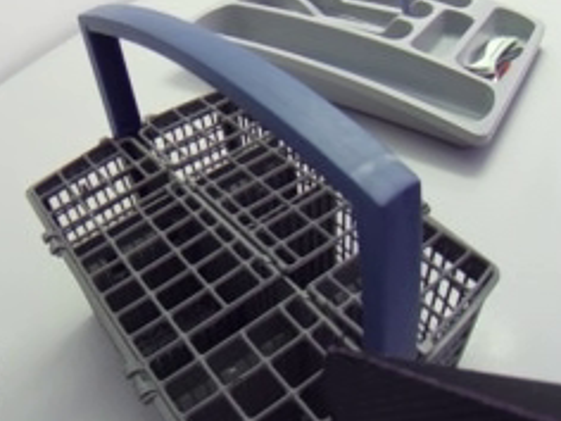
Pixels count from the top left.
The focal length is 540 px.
Pick the farther one: the basket @ <246, 286> or the spot at <445, 82>.
Answer: the spot at <445, 82>
The spot at <24, 165> closer than the spot at <212, 355>? Yes or no?
Answer: no
How far off is the spot at <381, 155> from whoever took this picture?
Answer: 14.7 cm
If you measured straight from the basket @ <246, 286> to the spot at <24, 165> with a ruler, what would you get?
Answer: 38.3 cm
closer one? the spot at <457, 286> / the spot at <253, 105>
Answer: the spot at <253, 105>
Say the depth of the spot at <490, 348>.
Answer: 32.8 cm
